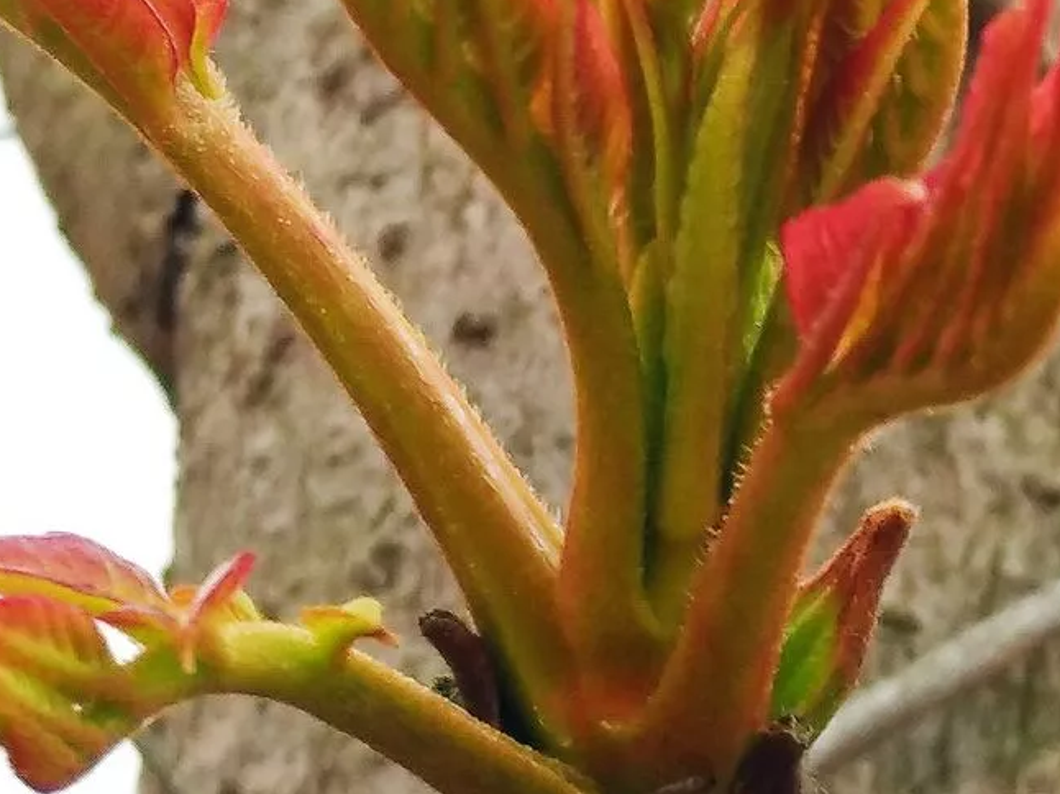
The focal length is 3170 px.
Question: distance camera the young red sprout located at (593, 123)
[m] No need to be exact.
Answer: It's about 0.16 m away.

Question: Checking: how far is the green stem located at (388, 384) from my camera right now? [m] No need to be exact.
Answer: I'd say 0.16 m.

